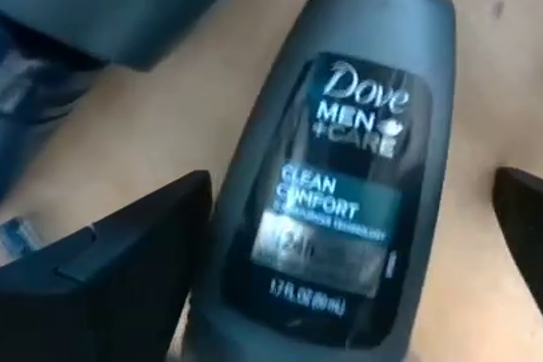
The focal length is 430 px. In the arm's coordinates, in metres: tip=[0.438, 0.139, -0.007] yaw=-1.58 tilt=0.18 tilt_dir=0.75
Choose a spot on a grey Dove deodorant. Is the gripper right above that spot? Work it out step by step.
Grey Dove deodorant: at (330, 170)
Spot straight below the gripper: (365, 195)
Error right in the image ~ -0.006 m
Error up in the image ~ 0.014 m
Image right, in the arm's axes = (cos(yaw), sin(yaw)) = (cos(-1.58), sin(-1.58)) = (-0.009, -1.000)
Image up, in the arm's axes = (-sin(yaw), cos(yaw)) = (1.000, -0.009)
Move = error right * image right + error up * image up = -0.006 * (-0.009, -1.000) + 0.014 * (1.000, -0.009) = (0.014, 0.006) m
New position = tip + move = (0.438, 0.139) + (0.014, 0.006) = (0.452, 0.145) m
Distance to move = sqrt(0.014**2 + 0.006**2) = 0.015 m
Lined up (within 0.02 m)? 0.015 < 0.02, so yes
